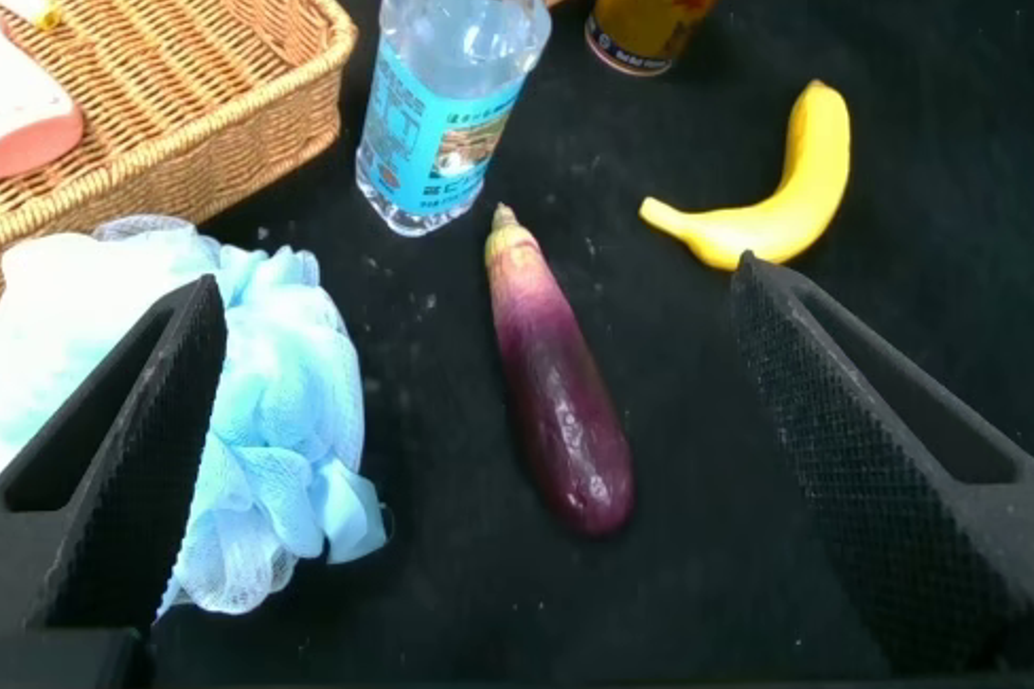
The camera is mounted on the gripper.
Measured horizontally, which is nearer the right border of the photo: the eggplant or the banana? the banana
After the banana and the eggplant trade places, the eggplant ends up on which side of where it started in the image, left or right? right
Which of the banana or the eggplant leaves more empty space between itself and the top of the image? the eggplant
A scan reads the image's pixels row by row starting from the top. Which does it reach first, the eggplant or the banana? the banana
